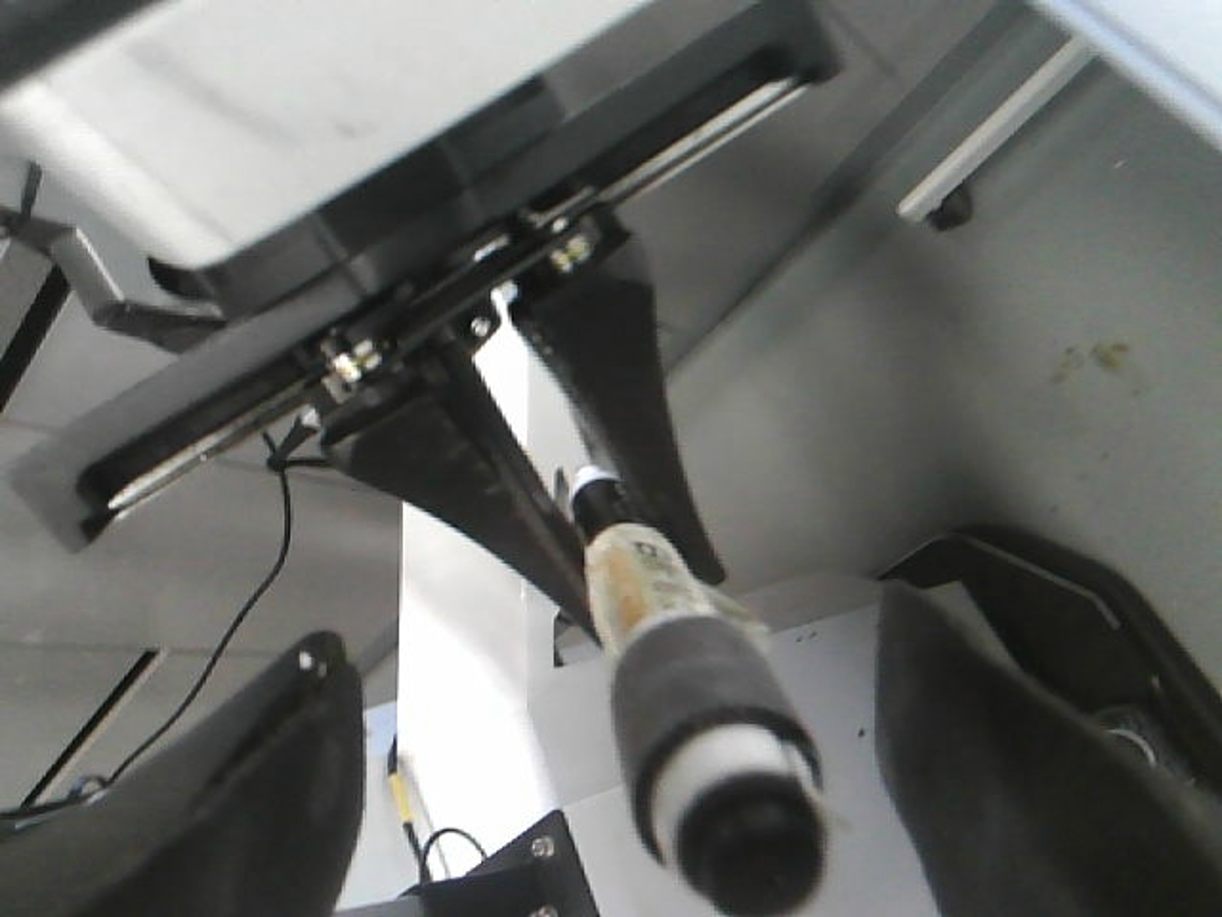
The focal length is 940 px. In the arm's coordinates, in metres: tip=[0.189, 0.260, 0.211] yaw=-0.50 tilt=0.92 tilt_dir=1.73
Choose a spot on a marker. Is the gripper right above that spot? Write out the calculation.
Marker: pixel (707, 725)
Where the gripper would land: (628, 694)
Error right in the picture ≈ 0.014 m
Error up in the picture ≈ -0.004 m
Picture right, in the arm's axes = (cos(yaw), sin(yaw)) = (cos(-0.50), sin(-0.50)) = (0.878, -0.479)
Picture up, in the arm's axes = (-sin(yaw), cos(yaw)) = (0.479, 0.878)
Move = error right × picture right + error up × picture up = 0.014 × (0.878, -0.479) + (-0.004) × (0.479, 0.878) = (0.010, -0.010) m
Target = tip + move = (0.189, 0.260) + (0.010, -0.010) = (0.199, 0.250) m
Distance to move = √(0.010² + (-0.010)²) = 0.014 m
Lined up (within 0.02 m)? 0.014 < 0.02, so yes
